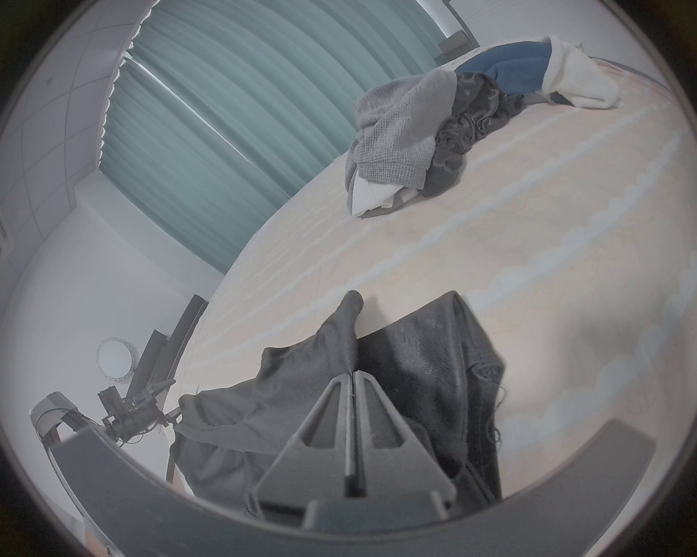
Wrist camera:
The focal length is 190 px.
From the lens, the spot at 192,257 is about 2023 millimetres away.
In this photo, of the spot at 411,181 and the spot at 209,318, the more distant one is the spot at 209,318.
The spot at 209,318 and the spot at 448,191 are 947 millimetres apart.
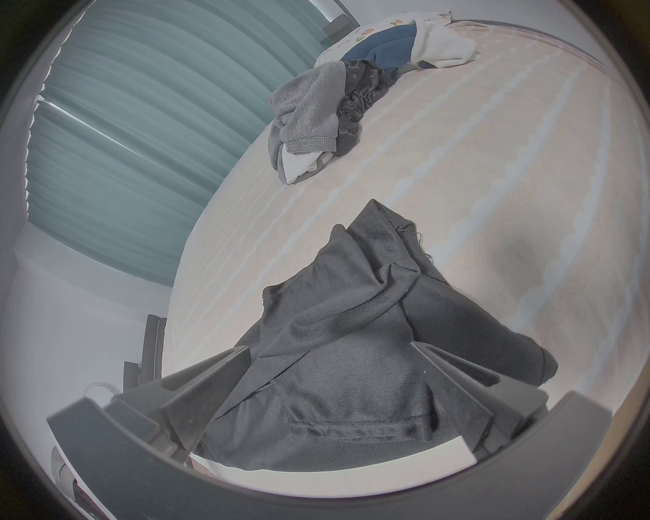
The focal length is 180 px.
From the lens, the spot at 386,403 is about 105 millimetres away.
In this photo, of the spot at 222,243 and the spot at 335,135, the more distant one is the spot at 222,243.
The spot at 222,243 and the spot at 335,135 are 441 millimetres apart.
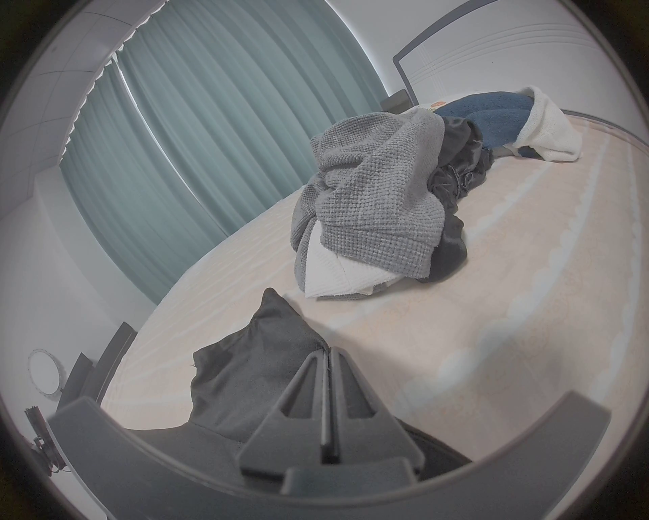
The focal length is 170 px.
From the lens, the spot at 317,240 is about 169 millimetres away.
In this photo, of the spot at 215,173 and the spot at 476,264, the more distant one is the spot at 215,173.
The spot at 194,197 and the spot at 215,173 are 268 millimetres apart.
